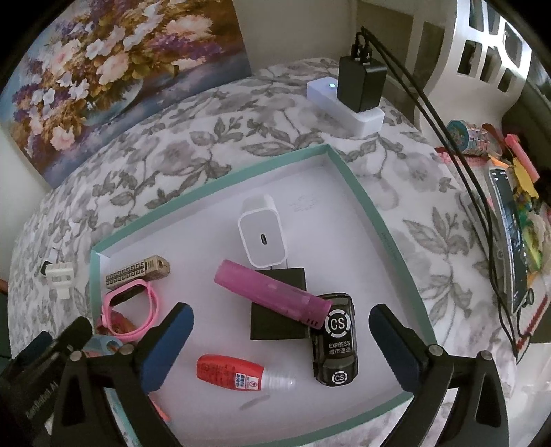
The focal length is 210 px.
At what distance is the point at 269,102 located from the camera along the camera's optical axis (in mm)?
264

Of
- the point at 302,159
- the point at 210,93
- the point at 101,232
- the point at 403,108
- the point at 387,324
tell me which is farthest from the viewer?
the point at 210,93

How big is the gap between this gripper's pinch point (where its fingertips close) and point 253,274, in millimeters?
25

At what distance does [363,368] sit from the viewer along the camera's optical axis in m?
0.138

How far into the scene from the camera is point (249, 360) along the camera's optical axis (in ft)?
0.495

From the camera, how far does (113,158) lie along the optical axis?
27.7cm

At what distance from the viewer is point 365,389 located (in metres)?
0.131

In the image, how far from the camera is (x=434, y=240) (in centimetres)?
17.0

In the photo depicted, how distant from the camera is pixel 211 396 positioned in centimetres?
14.1

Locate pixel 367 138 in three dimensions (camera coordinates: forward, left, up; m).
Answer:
(0.223, -0.109, 0.128)

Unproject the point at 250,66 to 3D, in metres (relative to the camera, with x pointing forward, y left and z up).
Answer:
(0.292, 0.054, 0.330)

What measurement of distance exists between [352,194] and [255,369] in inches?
6.58

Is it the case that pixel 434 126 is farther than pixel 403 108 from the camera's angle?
No

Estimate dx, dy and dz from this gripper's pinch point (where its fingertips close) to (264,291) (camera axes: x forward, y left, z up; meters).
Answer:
(0.003, 0.010, 0.005)

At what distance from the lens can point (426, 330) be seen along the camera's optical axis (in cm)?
12.4

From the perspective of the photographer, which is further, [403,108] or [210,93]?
[210,93]

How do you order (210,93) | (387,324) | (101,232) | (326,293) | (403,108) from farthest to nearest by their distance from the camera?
(210,93)
(403,108)
(101,232)
(326,293)
(387,324)

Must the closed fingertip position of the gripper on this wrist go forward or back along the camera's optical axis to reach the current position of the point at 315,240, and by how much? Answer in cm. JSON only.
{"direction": "forward", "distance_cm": 5.1}

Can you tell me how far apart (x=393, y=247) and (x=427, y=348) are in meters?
0.098

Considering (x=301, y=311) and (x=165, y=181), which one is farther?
(x=165, y=181)

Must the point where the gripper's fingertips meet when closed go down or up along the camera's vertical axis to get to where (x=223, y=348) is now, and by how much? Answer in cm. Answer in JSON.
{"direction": "down", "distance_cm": 5.2}

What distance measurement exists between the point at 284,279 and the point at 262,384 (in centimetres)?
9.1

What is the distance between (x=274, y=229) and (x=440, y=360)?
0.388 ft

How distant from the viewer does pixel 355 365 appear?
0.408 ft

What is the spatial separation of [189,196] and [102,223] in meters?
0.171

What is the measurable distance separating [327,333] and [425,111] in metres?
0.318

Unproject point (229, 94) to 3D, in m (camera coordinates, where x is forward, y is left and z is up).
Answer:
(0.290, 0.085, 0.254)
